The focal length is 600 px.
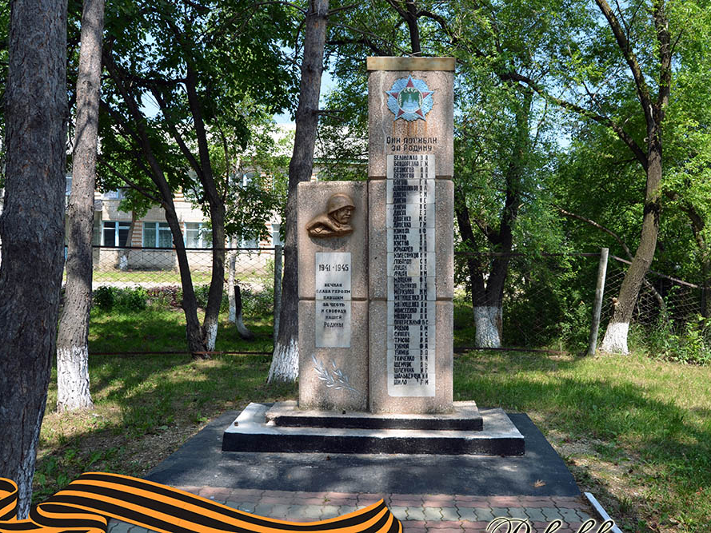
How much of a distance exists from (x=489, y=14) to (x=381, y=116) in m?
7.77

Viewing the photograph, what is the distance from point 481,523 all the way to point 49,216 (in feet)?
10.5

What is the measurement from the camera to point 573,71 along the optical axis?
1181 centimetres

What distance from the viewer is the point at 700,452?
5.35 metres

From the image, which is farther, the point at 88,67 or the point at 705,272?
the point at 705,272

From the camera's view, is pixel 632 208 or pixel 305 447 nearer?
pixel 305 447

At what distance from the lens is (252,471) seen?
4854mm

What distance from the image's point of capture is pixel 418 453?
532 centimetres

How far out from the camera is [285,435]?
17.5 ft

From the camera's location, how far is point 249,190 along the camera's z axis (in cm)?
1277

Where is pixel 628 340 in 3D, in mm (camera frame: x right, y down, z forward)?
(5242, 1430, 11438)

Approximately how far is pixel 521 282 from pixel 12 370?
11656 millimetres

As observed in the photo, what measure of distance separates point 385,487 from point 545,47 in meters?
10.9

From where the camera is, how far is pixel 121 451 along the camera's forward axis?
545cm

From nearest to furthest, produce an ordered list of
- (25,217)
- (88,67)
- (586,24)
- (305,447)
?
(25,217), (305,447), (88,67), (586,24)

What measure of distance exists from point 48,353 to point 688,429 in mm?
5888

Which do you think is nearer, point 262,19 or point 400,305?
point 400,305

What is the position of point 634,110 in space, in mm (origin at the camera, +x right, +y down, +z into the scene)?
(5742, -3208, 12239)

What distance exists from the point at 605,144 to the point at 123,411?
36.3ft

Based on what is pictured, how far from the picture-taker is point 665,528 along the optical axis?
155 inches

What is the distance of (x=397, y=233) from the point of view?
5821mm

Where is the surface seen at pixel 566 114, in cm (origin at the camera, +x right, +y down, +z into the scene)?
(438, -315, 1234)

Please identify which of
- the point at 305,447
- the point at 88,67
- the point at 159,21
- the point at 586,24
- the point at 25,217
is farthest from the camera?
the point at 586,24
